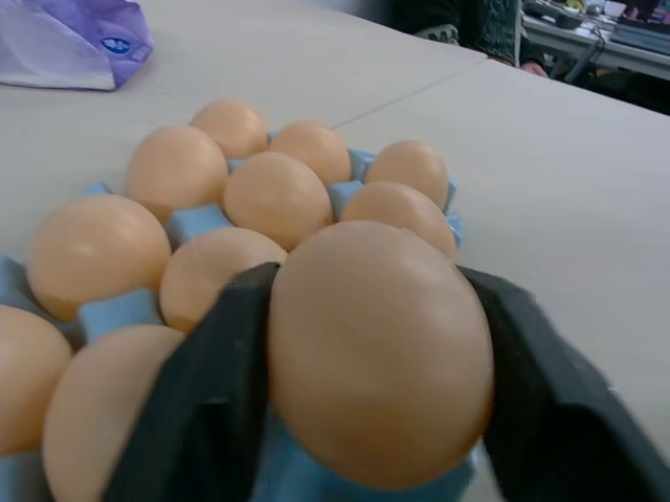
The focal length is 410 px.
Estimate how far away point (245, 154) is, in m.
0.208
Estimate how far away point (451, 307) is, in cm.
7.1
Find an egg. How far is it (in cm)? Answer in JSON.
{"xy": [380, 356], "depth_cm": 6.4}
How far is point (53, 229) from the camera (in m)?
0.133
